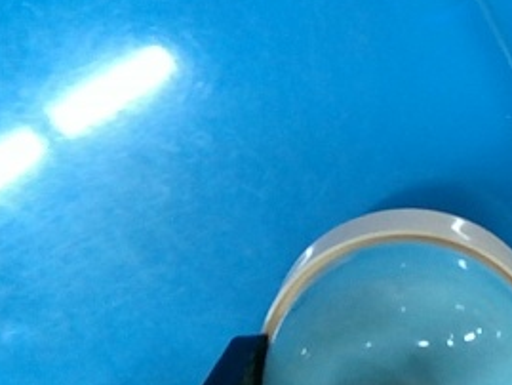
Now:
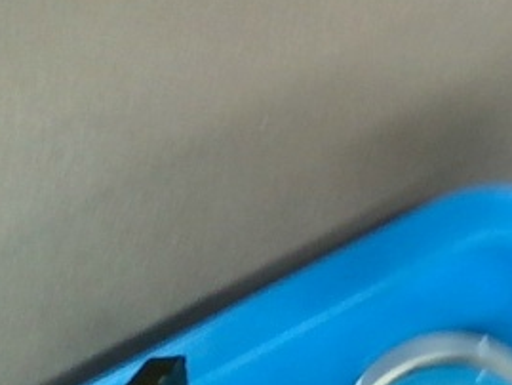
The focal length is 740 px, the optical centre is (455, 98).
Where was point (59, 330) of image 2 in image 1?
out of view
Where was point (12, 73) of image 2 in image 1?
out of view
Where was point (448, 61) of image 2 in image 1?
out of view
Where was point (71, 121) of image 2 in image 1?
out of view
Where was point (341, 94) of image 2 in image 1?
out of view
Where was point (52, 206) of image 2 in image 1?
out of view
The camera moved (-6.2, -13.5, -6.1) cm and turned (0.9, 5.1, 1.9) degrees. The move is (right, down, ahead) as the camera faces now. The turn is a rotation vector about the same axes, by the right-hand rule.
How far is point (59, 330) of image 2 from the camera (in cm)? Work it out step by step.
Match in image 1: out of view, so can't triangulate
Estimated depth ≈ 21.6 cm
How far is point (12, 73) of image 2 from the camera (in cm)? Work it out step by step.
Match in image 1: out of view, so can't triangulate
Estimated depth ≈ 20.5 cm
